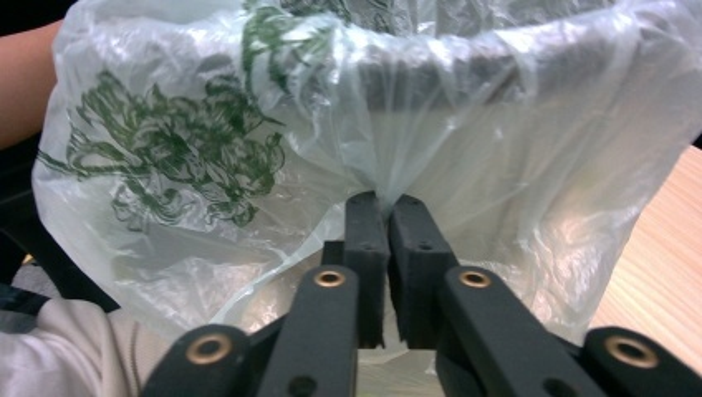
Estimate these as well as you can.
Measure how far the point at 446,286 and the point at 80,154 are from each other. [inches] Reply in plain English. About 5.4 in, straight-line.
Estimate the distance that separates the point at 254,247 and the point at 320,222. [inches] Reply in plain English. 1.5 in
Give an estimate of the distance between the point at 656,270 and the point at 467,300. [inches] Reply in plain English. I'd say 14.8 in.
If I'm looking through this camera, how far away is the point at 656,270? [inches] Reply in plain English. Somewhere near 13.0 in.
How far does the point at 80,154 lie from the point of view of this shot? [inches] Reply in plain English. That's 5.1 in.
